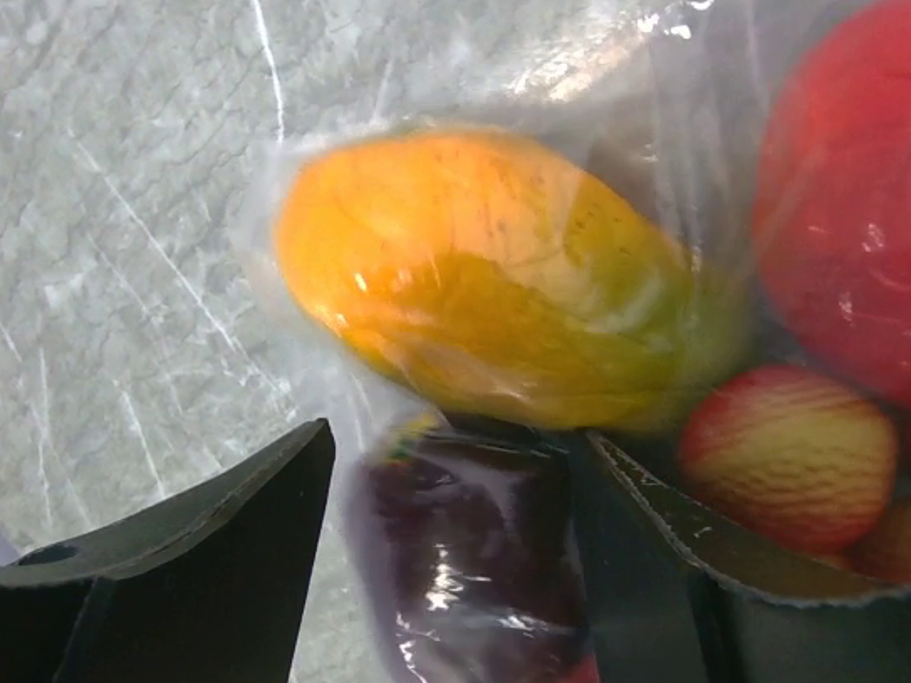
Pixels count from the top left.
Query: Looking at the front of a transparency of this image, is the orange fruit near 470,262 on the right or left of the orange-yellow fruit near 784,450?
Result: Left.
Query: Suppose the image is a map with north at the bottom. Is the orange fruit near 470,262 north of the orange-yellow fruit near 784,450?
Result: No.
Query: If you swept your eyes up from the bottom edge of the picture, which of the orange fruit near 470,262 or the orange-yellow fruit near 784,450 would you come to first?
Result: The orange-yellow fruit.
